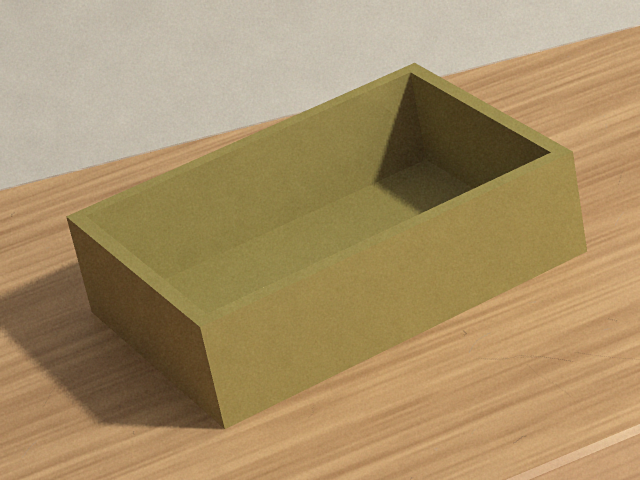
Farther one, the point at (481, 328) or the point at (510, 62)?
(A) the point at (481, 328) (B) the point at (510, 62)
B
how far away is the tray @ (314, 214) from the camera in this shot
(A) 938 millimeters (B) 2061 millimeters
A
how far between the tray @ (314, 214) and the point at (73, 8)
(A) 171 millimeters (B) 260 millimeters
B
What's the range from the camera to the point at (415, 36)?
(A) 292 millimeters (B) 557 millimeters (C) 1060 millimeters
C
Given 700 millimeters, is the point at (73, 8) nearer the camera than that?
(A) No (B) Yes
A
